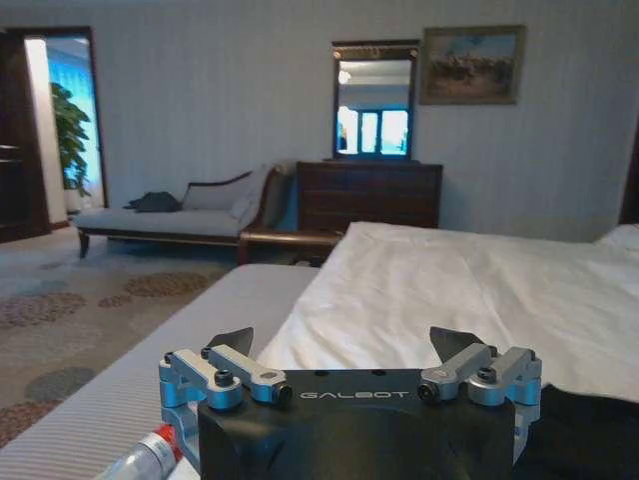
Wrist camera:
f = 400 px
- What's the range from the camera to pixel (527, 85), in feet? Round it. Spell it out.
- Ten feet
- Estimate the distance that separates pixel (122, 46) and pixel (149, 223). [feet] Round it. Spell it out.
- Six feet
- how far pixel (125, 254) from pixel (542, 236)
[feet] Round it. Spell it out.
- Twelve feet
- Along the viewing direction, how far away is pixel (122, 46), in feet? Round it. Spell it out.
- Twelve feet
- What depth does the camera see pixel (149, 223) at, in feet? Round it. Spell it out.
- Ten feet
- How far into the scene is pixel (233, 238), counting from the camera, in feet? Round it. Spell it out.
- Ten feet
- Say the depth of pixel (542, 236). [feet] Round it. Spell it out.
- Eleven feet
